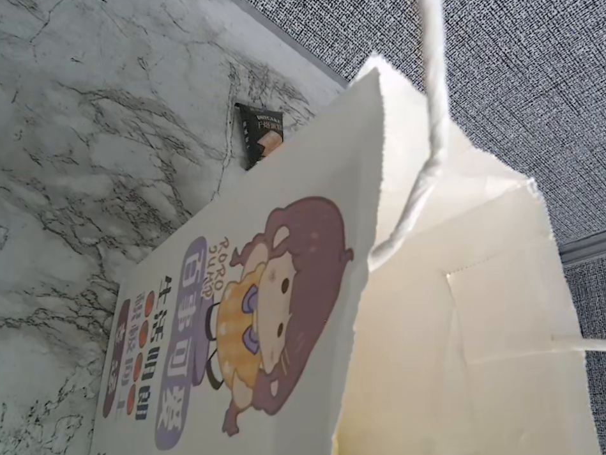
(1) Judge whether pixel 295,66 lies more than 30 centimeters away from the camera.
Solution: Yes
(2) Judge whether pixel 216,123 lies more than 20 centimeters away from the camera.
Solution: Yes
(3) Judge whether pixel 60,262 lies more than 10 centimeters away from the camera.
Solution: Yes
(4) Judge whether pixel 292,153 lies more than 20 centimeters away from the camera.
Solution: No
